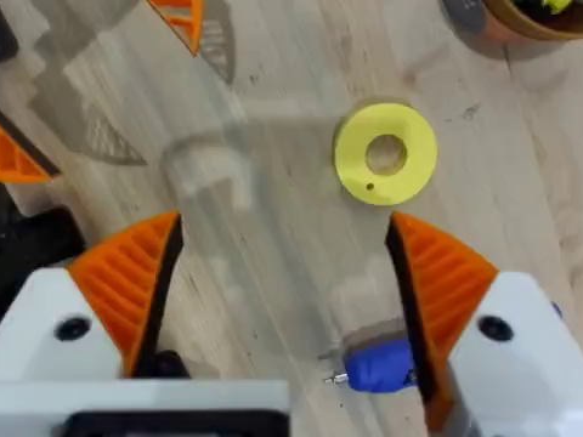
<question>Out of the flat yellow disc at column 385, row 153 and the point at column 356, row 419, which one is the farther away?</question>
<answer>the point at column 356, row 419</answer>
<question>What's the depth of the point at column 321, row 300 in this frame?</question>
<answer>432mm</answer>
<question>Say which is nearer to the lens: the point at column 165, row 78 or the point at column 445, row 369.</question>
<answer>the point at column 445, row 369</answer>
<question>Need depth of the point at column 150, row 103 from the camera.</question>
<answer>377mm</answer>
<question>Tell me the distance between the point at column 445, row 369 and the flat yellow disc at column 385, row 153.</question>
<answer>311mm</answer>
